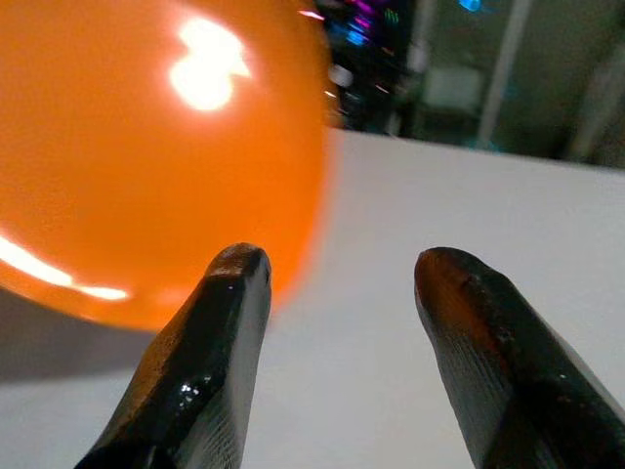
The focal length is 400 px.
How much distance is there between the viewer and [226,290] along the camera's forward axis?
7.4 centimetres

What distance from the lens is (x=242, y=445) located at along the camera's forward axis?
0.073 m

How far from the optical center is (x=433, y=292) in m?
0.092

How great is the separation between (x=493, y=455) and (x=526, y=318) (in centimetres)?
2.4

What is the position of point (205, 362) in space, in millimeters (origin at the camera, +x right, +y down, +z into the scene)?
(-16, 20, 60)

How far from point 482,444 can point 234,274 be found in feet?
0.182

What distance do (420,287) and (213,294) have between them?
0.179ft

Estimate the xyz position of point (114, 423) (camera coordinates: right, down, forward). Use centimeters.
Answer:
(-2.8, 2.8, 5.7)

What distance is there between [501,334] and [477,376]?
1.1cm

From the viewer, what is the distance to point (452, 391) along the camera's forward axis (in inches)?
3.26

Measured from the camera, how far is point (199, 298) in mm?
72

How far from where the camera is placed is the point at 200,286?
7.6 cm

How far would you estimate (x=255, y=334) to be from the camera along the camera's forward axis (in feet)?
0.267

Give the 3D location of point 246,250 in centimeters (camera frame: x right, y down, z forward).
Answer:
(-1.5, 0.5, 9.3)

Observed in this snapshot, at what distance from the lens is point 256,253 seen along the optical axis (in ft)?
0.303

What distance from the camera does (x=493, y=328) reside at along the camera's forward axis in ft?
0.215

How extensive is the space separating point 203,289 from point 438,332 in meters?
0.053
